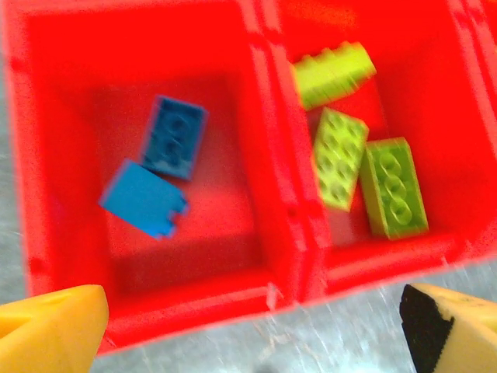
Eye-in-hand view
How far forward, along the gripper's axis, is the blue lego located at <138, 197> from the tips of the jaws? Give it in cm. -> 8.6cm
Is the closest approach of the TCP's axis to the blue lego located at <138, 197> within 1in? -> no
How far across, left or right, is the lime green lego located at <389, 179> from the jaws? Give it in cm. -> right by 9.7cm
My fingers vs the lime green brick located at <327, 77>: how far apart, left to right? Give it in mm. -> right by 52mm
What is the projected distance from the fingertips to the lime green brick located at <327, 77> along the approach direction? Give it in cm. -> 14.7cm
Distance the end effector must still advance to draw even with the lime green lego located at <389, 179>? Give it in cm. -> 12.5cm
